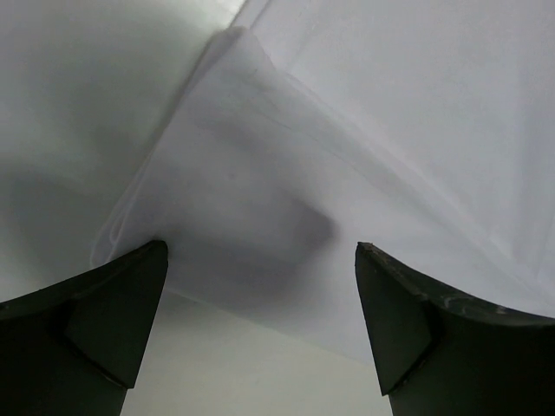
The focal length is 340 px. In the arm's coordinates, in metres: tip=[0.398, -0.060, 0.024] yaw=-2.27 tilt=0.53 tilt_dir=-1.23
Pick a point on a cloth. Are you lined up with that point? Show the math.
Cloth: at (261, 185)
Going straight down, the gripper lands at: (252, 236)
Error right in the picture ≈ 0.005 m
Error up in the picture ≈ 0.025 m
Picture right, in the arm's axes = (cos(yaw), sin(yaw)) = (cos(-2.27), sin(-2.27)) = (-0.644, -0.765)
Picture up, in the arm's axes = (-sin(yaw), cos(yaw)) = (0.765, -0.644)
Move = error right * picture right + error up * picture up = 0.005 * (-0.644, -0.765) + 0.025 * (0.765, -0.644) = (0.016, -0.020) m
Goal = tip + move = (0.398, -0.060) + (0.016, -0.020) = (0.414, -0.080) m
Length of the move = sqrt(0.016^2 + (-0.020)^2) = 0.026 m
Lined up (within 0.02 m)? 0.026 >= 0.02, so no
